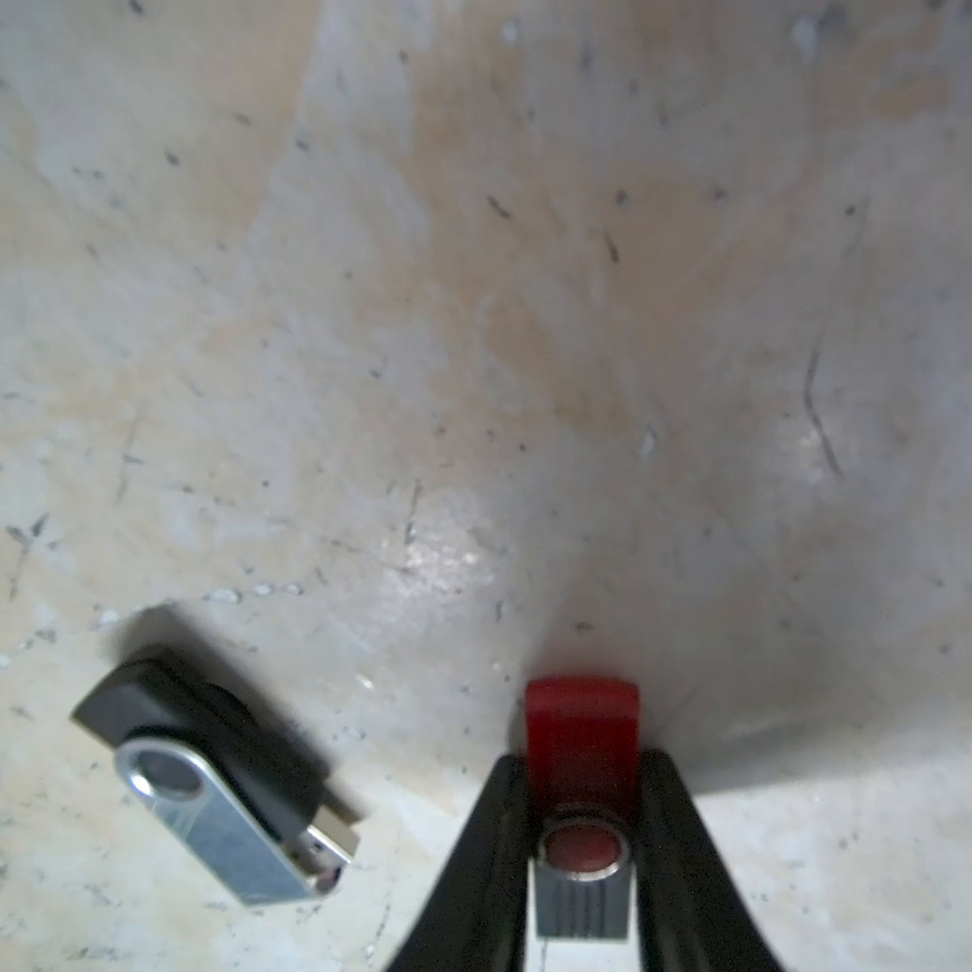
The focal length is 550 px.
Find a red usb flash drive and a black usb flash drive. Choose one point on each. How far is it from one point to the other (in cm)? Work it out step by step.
Red usb flash drive: at (579, 731), depth ≈ 8.2 cm
Black usb flash drive: at (220, 759), depth ≈ 8.5 cm
Difference across the image ≈ 5.6 cm
Depth difference = 8.5 − 8.2 = 0.3 cm
Total distance = √(difference across the image² + depth difference²) = √(5.6² + 0.3²) = 5.6 cm
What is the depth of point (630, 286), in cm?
6.2
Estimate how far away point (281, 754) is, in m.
0.092
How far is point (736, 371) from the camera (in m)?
0.064
